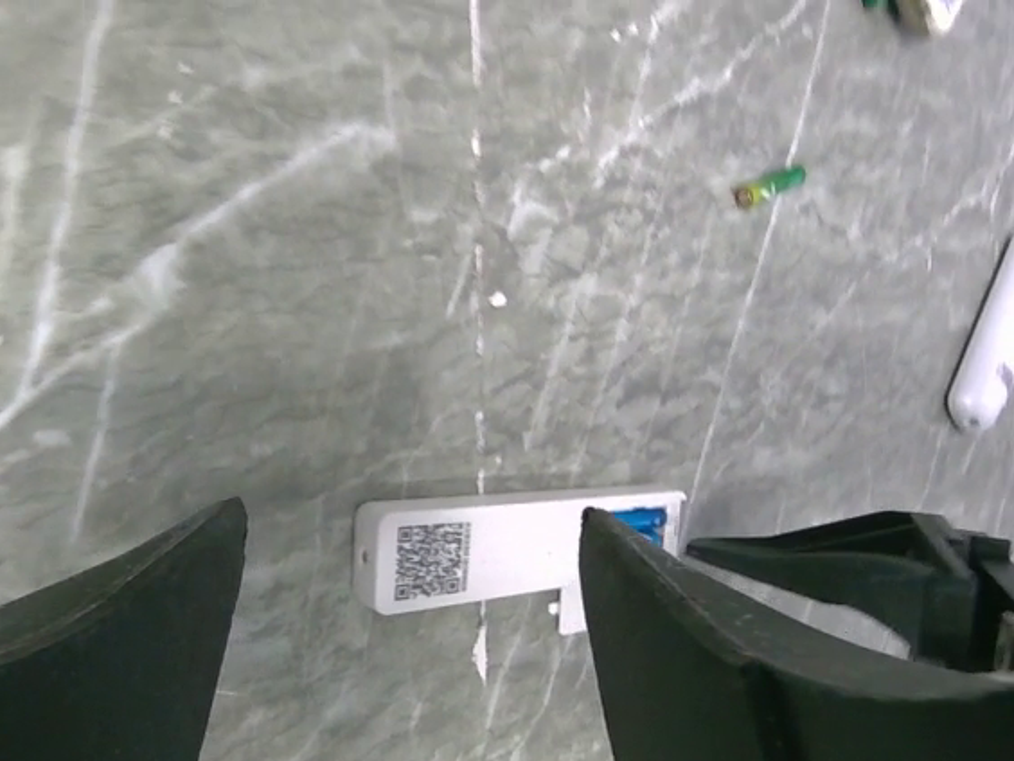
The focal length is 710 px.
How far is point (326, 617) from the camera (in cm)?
24.6
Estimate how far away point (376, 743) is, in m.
0.262
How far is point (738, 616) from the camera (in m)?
0.094
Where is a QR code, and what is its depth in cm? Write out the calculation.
Position in the image: (432, 562)
Edges: (432, 524), (432, 596)
Apparent span = 596 - 524 = 72 px
Physical span ≈ 2.5 cm
Distance = focal length × physical span / apparent span = 710 × 2.5 / 72 = 24.7 cm
